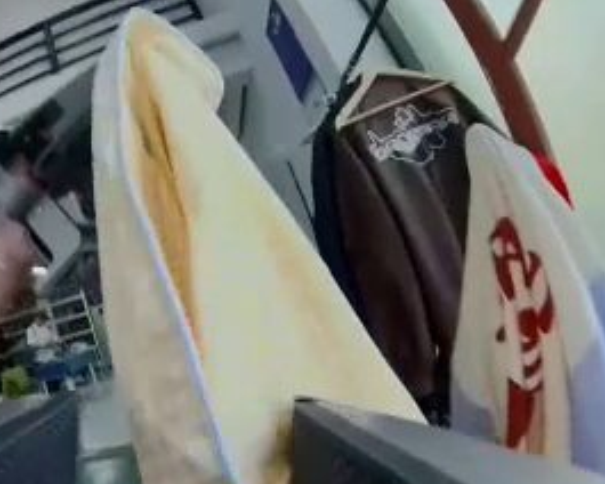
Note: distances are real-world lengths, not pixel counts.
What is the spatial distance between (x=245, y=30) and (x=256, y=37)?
0.749ft

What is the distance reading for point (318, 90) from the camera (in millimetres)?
1470

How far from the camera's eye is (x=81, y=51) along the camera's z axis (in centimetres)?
224.3

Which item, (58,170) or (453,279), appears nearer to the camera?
(58,170)

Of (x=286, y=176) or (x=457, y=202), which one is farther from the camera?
(x=286, y=176)

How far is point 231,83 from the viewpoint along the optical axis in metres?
2.39

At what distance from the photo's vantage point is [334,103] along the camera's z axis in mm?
1000

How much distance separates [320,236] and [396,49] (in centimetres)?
86.2

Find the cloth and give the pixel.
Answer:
(188, 229)

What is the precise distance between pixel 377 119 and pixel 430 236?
1.118 feet

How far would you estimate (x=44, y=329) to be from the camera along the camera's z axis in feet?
14.12

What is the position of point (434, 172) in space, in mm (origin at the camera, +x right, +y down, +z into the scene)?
(365, -183, 963)

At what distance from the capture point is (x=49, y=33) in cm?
218.1

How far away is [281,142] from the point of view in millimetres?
2353

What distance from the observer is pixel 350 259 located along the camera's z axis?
0.92 metres

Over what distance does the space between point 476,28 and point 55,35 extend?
3.37 metres

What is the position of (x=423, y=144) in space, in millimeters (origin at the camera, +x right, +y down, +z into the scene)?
(343, -261, 973)
